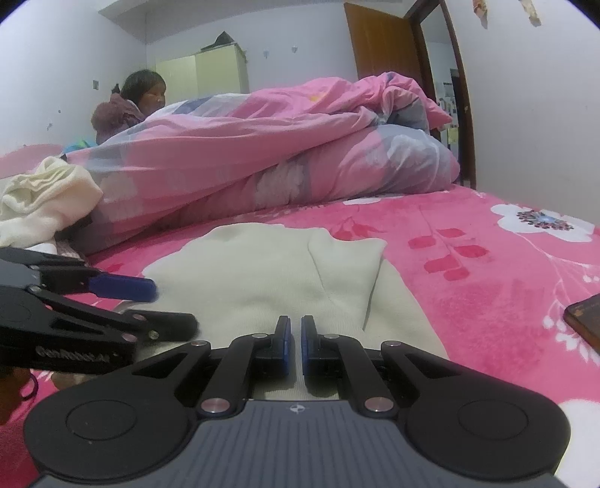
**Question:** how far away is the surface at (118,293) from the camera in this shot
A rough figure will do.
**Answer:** 7 in.

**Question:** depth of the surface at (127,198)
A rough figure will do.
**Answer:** 21 in.

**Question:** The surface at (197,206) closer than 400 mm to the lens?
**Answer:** No.

